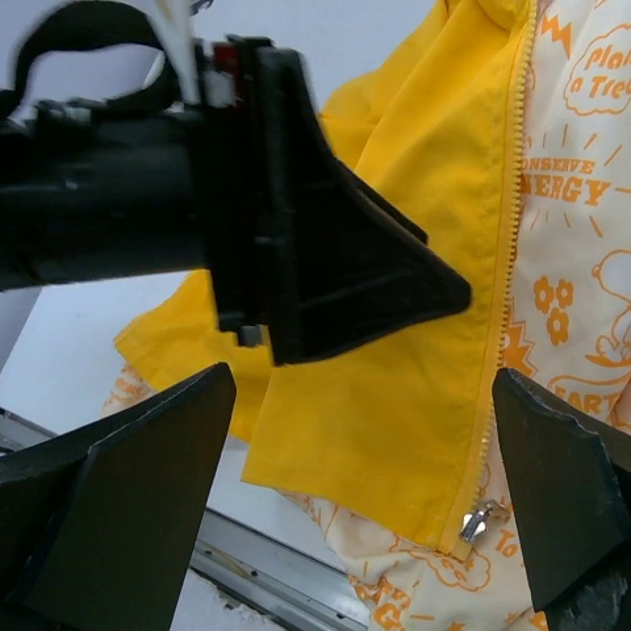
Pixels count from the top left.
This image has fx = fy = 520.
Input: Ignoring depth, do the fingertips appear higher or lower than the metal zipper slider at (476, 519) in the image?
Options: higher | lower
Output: higher
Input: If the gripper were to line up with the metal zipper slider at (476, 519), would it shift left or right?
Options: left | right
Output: right
